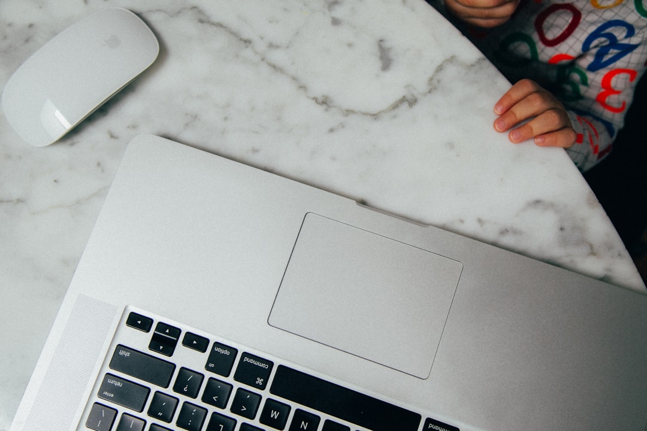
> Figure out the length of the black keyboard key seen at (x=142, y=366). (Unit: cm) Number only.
3.9
